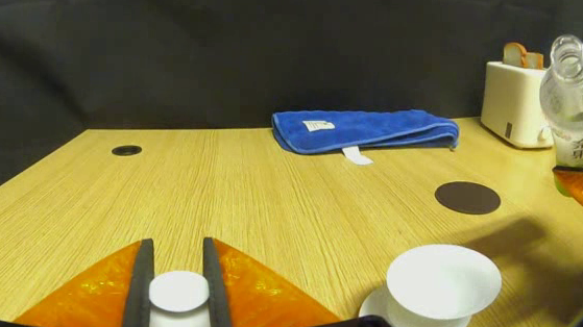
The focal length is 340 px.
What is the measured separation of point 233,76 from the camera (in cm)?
63.5

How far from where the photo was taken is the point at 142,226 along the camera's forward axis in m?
0.327

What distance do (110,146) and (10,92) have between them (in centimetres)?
26.4

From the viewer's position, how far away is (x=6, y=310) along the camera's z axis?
159 millimetres

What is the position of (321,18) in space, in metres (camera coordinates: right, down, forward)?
(0.075, -0.308, 0.593)

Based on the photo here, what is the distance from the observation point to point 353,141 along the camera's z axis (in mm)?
608

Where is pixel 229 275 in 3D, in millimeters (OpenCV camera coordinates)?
(-20, 50, 124)

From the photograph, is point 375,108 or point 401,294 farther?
point 375,108

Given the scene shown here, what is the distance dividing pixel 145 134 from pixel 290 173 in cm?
33.3

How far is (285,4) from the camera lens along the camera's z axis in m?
0.571

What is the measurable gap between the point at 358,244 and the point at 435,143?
1.198ft

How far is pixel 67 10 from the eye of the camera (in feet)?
1.536

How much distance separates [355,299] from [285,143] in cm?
41.5

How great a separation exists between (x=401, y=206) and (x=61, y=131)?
666mm

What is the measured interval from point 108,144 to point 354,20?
0.558 m

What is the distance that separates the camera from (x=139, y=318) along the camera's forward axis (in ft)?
0.292

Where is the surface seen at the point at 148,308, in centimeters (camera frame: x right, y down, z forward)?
(-4.4, 6.1, 10.1)

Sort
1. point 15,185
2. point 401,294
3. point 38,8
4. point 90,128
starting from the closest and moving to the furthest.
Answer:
point 401,294 → point 15,185 → point 38,8 → point 90,128

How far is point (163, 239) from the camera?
0.312 meters

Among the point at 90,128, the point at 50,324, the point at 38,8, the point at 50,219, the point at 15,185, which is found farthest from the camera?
the point at 90,128

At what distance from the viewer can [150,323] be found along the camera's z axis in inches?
3.81

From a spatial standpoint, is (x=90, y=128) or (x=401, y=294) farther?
(x=90, y=128)

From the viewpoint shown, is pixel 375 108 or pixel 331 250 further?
pixel 375 108
